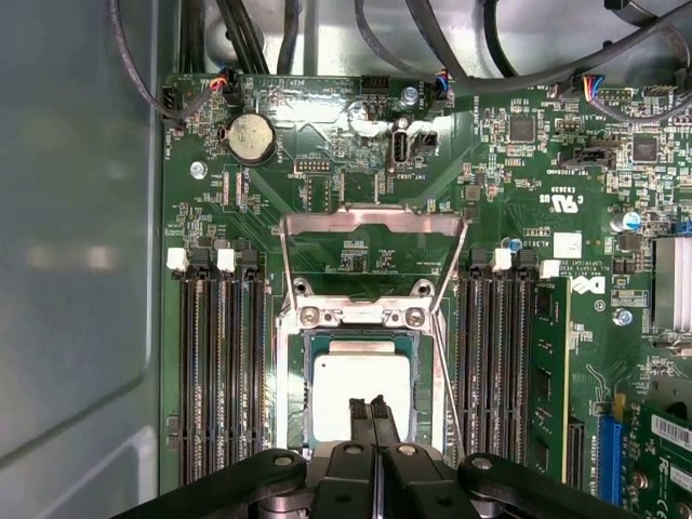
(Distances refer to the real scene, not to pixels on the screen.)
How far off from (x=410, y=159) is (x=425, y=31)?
2.22 inches

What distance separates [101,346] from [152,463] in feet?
0.24

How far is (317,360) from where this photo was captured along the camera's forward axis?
185 mm

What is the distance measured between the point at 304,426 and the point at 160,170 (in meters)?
0.13

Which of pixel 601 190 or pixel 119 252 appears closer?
pixel 119 252

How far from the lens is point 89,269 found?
0.14m

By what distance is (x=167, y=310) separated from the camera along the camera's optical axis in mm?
189

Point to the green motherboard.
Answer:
(324, 215)

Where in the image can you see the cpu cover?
(373,225)

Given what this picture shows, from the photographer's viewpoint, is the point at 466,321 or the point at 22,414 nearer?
the point at 22,414

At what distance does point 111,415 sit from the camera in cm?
15.5

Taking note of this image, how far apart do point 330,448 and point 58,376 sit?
3.25 inches

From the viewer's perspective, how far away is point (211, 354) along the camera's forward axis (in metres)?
0.19

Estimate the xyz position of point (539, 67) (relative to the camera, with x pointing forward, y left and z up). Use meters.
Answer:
(0.207, -0.095, 0.098)

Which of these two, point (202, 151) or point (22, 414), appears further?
point (202, 151)

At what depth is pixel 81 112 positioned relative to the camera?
135 mm

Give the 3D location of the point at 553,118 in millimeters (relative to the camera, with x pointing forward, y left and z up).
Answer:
(195, -96, 68)

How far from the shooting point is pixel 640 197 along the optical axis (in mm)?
196

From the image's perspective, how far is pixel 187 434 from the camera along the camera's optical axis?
0.19m
